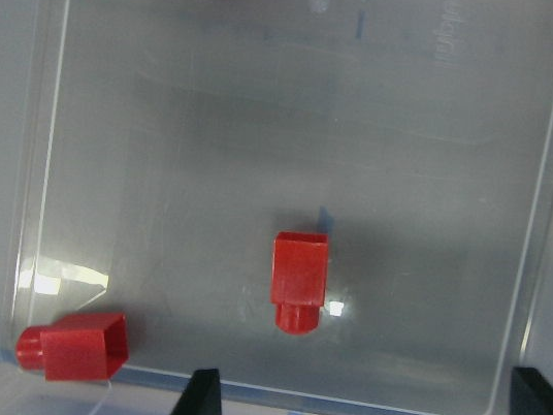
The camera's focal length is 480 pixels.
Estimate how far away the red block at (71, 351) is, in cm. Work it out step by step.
Physical size ≈ 3.8 cm
Edges: (70, 315), (72, 379)
Apparent size = √((72 − 70)² + (379 − 315)²) = 64 px
Depth = focal length × physical size ÷ apparent size = 480 × 3.8 ÷ 64 = 28.5 cm
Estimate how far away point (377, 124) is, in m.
0.298
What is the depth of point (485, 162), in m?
0.302
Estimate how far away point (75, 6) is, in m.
0.289
